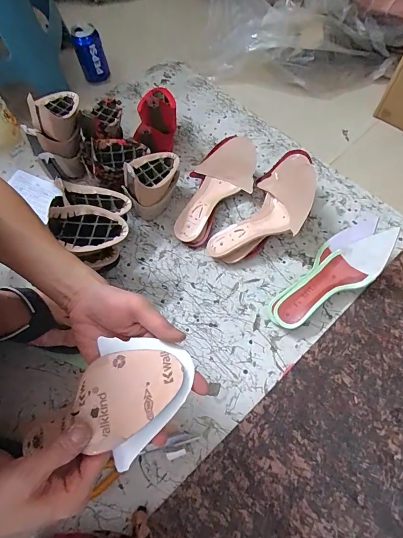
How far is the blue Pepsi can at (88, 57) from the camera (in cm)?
79.6
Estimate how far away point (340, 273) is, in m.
0.52
